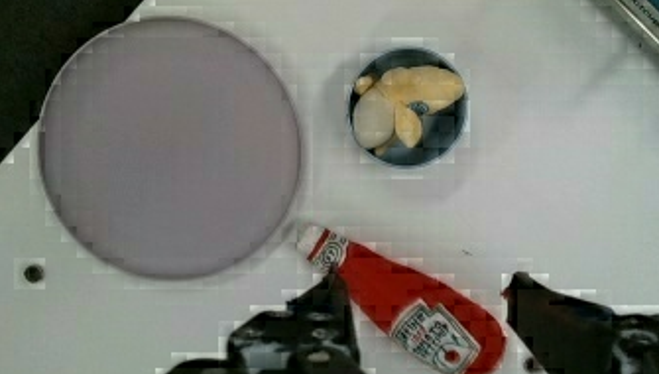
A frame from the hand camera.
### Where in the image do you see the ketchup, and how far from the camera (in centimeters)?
404,308, 56.2 centimeters

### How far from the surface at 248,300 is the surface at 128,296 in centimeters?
11.5

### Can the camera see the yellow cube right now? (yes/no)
no

